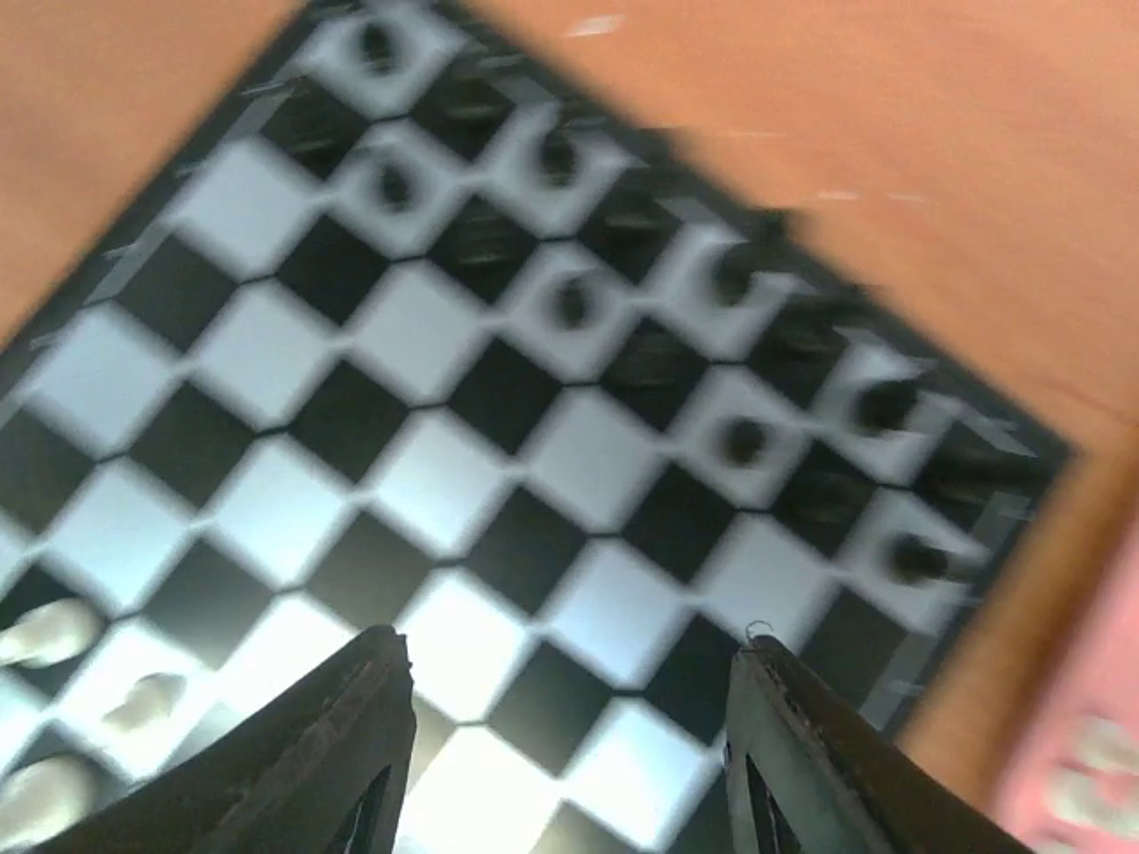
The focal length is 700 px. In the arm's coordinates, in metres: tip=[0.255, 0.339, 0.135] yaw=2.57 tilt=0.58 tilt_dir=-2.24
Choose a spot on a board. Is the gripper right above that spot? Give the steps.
Board: pixel (424, 356)
Spot straight below the gripper: (555, 589)
Error right in the picture ≈ -0.039 m
Error up in the picture ≈ 0.066 m
Picture right, in the arm's axes = (cos(yaw), sin(yaw)) = (cos(2.57), sin(2.57)) = (-0.841, 0.541)
Picture up, in the arm's axes = (-sin(yaw), cos(yaw)) = (-0.541, -0.841)
Move = error right × picture right + error up × picture up = -0.039 × (-0.841, 0.541) + 0.066 × (-0.541, -0.841) = (-0.003, -0.077) m
New position = tip + move = (0.255, 0.339) + (-0.003, -0.077) = (0.252, 0.262) m
Length of the move = √((-0.003)² + (-0.077)²) = 0.077 m
Lined up (within 0.02 m)? 0.077 ≥ 0.02, so no
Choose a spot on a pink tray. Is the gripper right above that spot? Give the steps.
Pink tray: pixel (1097, 680)
Spot straight below the gripper: (555, 589)
Error right in the picture ≈ 0.175 m
Error up in the picture ≈ -0.030 m
Picture right, in the arm's axes = (cos(yaw), sin(yaw)) = (cos(2.57), sin(2.57)) = (-0.841, 0.541)
Picture up, in the arm's axes = (-sin(yaw), cos(yaw)) = (-0.541, -0.841)
Move = error right × picture right + error up × picture up = 0.175 × (-0.841, 0.541) + (-0.030) × (-0.541, -0.841) = (-0.131, 0.120) m
New position = tip + move = (0.255, 0.339) + (-0.131, 0.120) = (0.124, 0.459) m
Length of the move = √((-0.131)² + 0.120²) = 0.178 m
Lined up (within 0.02 m)? 0.178 ≥ 0.02, so no
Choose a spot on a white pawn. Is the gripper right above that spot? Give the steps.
White pawn: pixel (57, 630)
Spot straight below the gripper: (555, 589)
Error right in the picture ≈ -0.129 m
Error up in the picture ≈ -0.010 m
Picture right, in the arm's axes = (cos(yaw), sin(yaw)) = (cos(2.57), sin(2.57)) = (-0.841, 0.541)
Picture up, in the arm's axes = (-sin(yaw), cos(yaw)) = (-0.541, -0.841)
Move = error right × picture right + error up × picture up = -0.129 × (-0.841, 0.541) + (-0.010) × (-0.541, -0.841) = (0.114, -0.061) m
New position = tip + move = (0.255, 0.339) + (0.114, -0.061) = (0.369, 0.278) m
Length of the move = √(0.114² + (-0.061)²) = 0.129 m
Lined up (within 0.02 m)? 0.129 ≥ 0.02, so no
